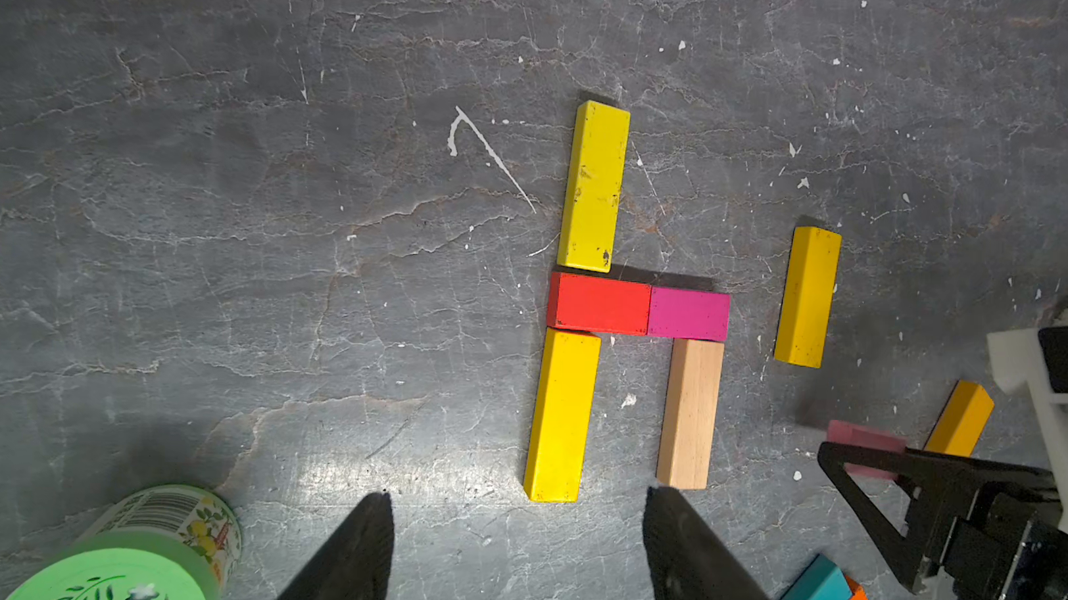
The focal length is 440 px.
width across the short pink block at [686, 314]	1.1 in
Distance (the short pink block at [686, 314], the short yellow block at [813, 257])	4.4 in
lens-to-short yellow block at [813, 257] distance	12.0 in
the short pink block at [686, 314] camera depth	10.7 in
